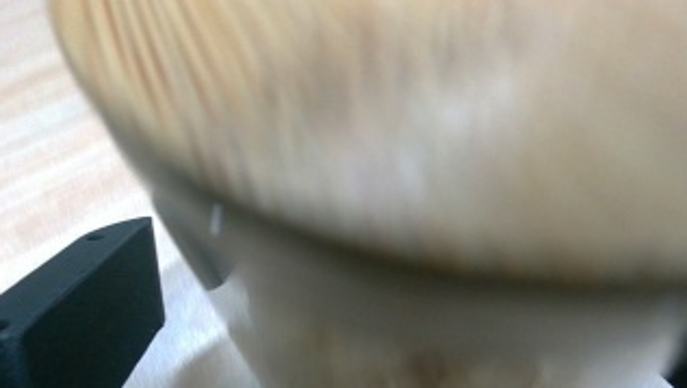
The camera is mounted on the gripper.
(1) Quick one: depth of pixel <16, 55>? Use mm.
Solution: 188 mm
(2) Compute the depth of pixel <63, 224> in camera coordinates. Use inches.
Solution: 5.7 in
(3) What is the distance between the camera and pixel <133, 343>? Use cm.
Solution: 8.1 cm
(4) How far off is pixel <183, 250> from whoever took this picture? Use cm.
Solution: 13.9 cm
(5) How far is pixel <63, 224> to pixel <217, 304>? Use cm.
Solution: 6.0 cm
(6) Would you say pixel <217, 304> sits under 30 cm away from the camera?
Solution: yes
